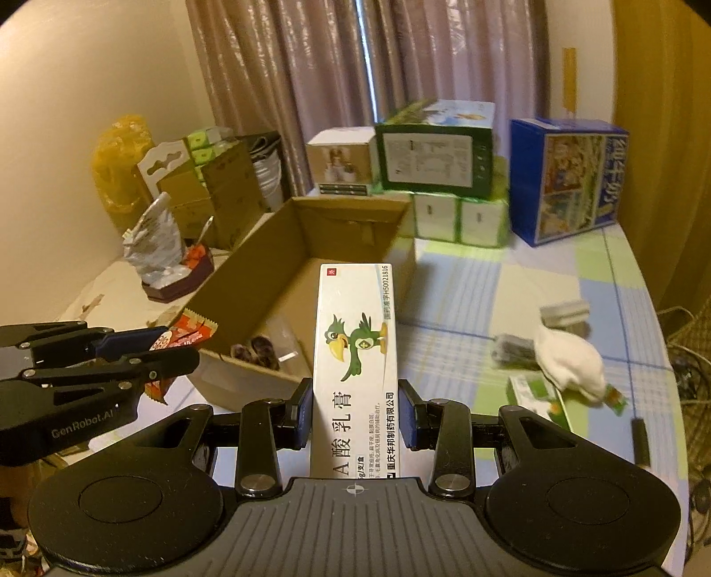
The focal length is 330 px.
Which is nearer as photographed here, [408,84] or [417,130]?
[417,130]

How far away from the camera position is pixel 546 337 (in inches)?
13.93

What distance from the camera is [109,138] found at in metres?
1.13

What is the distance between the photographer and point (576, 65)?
2.030 feet

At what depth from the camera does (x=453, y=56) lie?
108.1 centimetres

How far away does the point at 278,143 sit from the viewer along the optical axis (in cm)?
159.4

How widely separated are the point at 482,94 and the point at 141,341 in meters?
1.55

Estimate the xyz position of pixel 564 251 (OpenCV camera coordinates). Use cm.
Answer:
(40.1, -10.7, 53.8)

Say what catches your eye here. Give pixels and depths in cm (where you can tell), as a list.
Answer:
- tablecloth [463, 301]: 49.1 cm
- candy packet [184, 333]: 20.1 cm
- black lighter [641, 438]
- white ointment box [357, 351]: 14.0 cm
- white cloth [569, 358]: 32.2 cm
- cardboard box [249, 284]: 48.0 cm

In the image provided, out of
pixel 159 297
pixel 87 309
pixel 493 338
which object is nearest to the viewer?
pixel 493 338

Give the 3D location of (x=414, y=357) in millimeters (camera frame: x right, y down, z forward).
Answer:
(80, 65, 432)

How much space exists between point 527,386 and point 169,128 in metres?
2.10

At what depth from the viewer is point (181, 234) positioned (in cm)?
127.1

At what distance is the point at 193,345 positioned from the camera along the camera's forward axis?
0.630 feet

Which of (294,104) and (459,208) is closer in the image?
(459,208)

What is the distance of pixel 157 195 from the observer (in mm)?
1256

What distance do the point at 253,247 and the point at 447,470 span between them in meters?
0.47

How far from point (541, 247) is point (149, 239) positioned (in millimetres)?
1275
